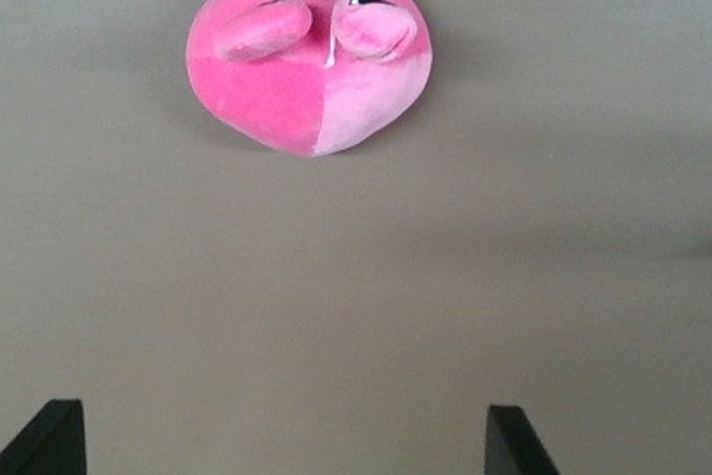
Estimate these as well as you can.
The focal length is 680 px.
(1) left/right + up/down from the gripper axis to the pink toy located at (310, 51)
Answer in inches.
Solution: Left 0.1 in / up 5.0 in.
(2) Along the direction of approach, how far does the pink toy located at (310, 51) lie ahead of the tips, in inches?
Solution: About 11.7 in.
